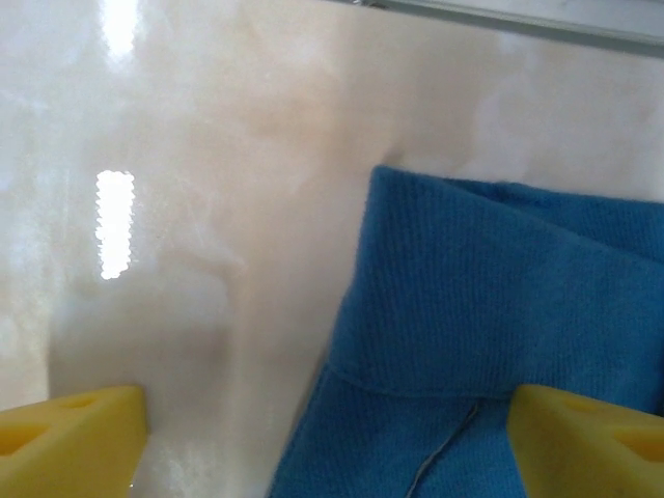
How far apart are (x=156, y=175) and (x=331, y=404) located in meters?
0.06

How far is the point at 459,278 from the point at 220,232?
0.05 meters

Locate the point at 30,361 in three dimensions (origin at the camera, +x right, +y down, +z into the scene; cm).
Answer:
(-6.4, 2.4, 8.8)

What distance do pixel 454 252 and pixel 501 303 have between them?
0.053ft

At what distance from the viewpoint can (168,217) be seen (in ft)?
0.28

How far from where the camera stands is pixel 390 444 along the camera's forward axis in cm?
8.9

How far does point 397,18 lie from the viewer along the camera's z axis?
0.08 meters

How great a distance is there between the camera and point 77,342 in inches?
3.48

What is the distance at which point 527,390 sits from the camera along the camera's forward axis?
0.09 m

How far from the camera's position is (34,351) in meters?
0.09

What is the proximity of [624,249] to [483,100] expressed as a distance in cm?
4.9

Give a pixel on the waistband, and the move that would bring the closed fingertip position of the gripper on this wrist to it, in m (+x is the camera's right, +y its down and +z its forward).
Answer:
(457, 301), offset (0.028, -0.024, -0.004)

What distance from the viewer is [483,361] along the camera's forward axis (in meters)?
0.09

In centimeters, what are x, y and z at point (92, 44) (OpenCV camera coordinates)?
(-4.5, -4.0, 7.8)

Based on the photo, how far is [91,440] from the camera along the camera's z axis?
0.08m
